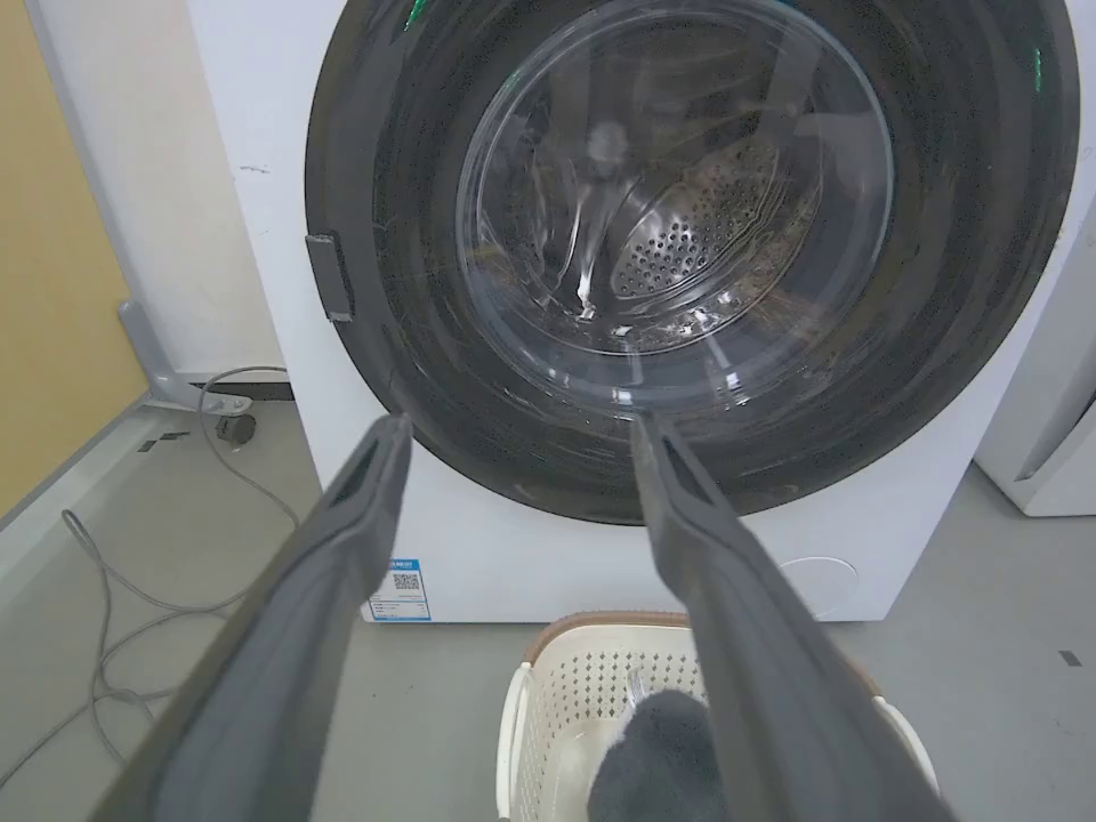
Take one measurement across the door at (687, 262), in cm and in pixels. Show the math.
Actual size ≈ 48.1 cm
Endpoints: (312, 262), (1045, 262)
Size in the image = 1045 − 312 = 733 px
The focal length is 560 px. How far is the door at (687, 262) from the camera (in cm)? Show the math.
Depth = focal length × actual size ÷ size in the image = 560 × 48.1 ÷ 733 = 36.7 cm
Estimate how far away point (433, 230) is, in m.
0.40
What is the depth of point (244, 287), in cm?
100.1
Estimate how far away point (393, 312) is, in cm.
40.7
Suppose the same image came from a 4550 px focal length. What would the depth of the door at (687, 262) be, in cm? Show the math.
Depth = focal length × actual size ÷ size in the image = 4550 × 48.1 ÷ 733 = 298.6 cm
